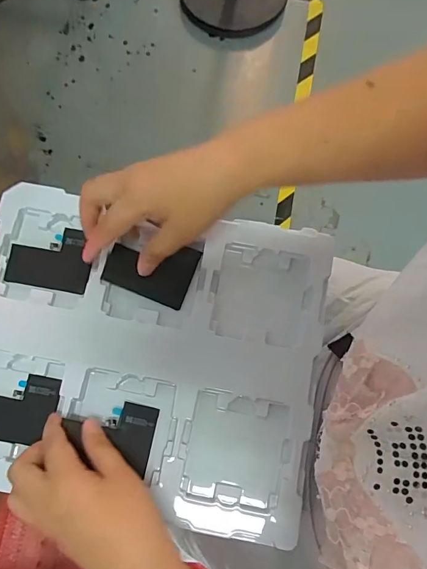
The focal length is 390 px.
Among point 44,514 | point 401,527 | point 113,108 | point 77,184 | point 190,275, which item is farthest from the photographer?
point 113,108

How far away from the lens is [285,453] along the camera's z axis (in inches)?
12.37

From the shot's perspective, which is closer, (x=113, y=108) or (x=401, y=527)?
(x=401, y=527)

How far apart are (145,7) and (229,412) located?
1.45 meters

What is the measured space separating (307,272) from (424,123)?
0.14 metres

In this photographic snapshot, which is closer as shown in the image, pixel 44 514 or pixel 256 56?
pixel 44 514

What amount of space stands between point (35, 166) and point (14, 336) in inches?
37.41

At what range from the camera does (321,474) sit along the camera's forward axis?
229 millimetres

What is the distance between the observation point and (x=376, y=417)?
206 mm

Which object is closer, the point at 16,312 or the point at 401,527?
the point at 401,527

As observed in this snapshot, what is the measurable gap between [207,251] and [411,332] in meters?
0.20

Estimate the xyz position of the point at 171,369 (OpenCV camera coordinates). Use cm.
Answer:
(-3.9, 7.8, 33.2)

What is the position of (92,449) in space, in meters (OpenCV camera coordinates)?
(-0.092, 0.125, 0.269)

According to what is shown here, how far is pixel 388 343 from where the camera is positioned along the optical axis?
230 mm

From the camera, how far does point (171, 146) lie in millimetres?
1295

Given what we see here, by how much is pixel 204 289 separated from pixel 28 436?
0.20 meters

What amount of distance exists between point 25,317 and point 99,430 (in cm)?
12.6

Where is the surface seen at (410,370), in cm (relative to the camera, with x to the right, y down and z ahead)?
(10.7, 5.0, 21.5)

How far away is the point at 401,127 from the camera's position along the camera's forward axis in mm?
318

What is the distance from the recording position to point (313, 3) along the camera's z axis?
144.1 cm

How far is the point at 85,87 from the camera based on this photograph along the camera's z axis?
4.238 ft

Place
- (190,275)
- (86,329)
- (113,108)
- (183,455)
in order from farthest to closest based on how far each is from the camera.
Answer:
(113,108) > (190,275) > (86,329) > (183,455)

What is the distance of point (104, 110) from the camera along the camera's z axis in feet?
4.19
